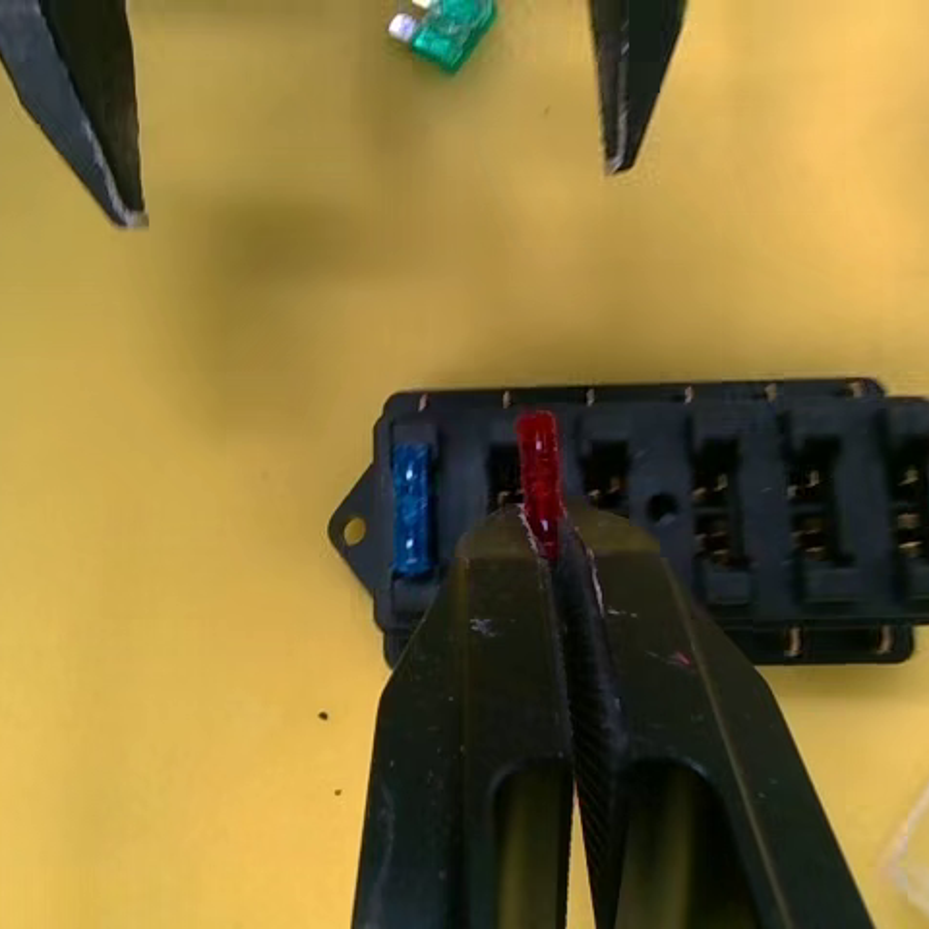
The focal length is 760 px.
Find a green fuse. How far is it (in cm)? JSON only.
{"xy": [428, 33], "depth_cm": 15.8}
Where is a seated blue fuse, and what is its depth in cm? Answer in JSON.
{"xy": [411, 459], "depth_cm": 12.0}
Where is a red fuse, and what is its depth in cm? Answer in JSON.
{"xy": [537, 426], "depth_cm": 10.9}
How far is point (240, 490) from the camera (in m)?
0.145
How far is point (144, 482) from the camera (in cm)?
14.6
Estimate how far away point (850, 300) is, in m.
0.148
